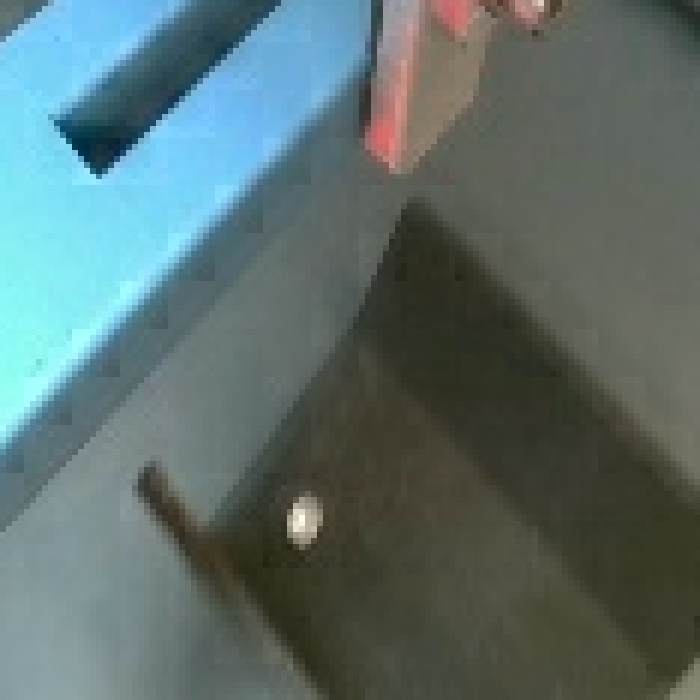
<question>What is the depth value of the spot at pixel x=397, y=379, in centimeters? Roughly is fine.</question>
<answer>30 cm or so.</answer>
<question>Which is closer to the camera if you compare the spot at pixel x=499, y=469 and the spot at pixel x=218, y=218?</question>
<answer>That would be the spot at pixel x=218, y=218.</answer>
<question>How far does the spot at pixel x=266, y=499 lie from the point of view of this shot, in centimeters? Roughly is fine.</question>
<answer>I'd say 30 cm.</answer>
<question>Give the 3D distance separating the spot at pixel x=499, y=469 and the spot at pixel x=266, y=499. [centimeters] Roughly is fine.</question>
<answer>7 cm</answer>
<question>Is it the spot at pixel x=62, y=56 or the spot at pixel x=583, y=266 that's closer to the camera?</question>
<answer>The spot at pixel x=62, y=56, I think.</answer>
